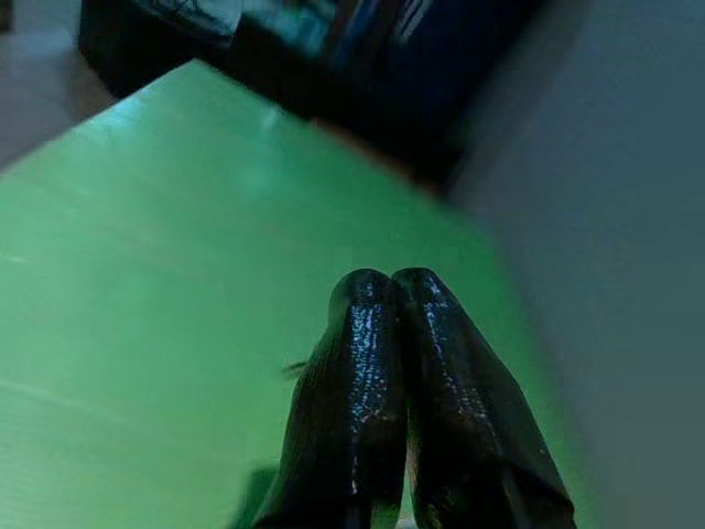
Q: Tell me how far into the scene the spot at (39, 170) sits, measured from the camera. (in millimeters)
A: About 266 millimeters.
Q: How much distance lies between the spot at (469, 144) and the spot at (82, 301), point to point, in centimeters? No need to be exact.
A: It comes to 80 centimeters.
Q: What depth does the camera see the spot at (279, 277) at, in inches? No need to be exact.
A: About 12 inches.
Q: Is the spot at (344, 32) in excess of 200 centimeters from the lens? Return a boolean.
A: False
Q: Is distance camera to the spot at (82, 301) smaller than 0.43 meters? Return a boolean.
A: True
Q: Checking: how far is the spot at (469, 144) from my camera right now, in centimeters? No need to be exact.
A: I'd say 89 centimeters.
